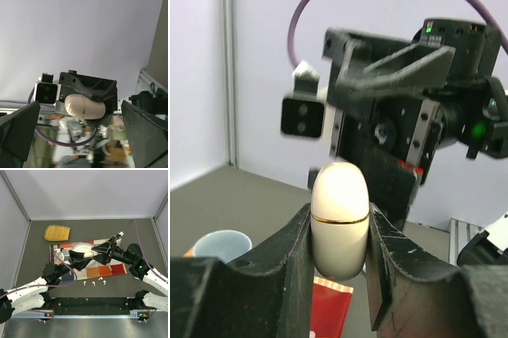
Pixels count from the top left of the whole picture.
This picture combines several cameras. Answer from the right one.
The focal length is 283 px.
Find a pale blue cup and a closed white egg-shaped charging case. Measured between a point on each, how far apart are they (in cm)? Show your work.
Pale blue cup: pixel (221, 243), depth ~ 46.9 cm
Closed white egg-shaped charging case: pixel (337, 218), depth ~ 11.0 cm
Offset across the image ~ 21.9 cm
Depth offset = 46.9 - 11.0 = 35.9 cm
Distance = sqrt(offset across the image**2 + depth offset**2) = sqrt(21.9**2 + 35.9**2) = 42.1 cm
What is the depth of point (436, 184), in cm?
76.3
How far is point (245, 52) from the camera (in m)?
0.820
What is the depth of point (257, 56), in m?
0.811
